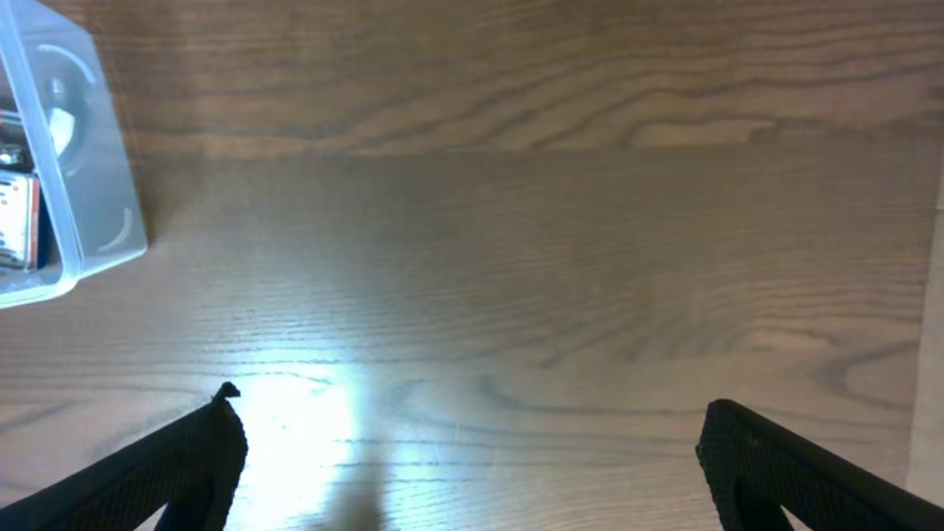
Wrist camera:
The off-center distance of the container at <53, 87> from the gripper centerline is 27.2 cm to the left.
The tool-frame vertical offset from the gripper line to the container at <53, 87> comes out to 4.7 cm up.
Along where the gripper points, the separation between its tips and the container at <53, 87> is 25.5 cm.
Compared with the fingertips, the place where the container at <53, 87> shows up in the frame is higher.
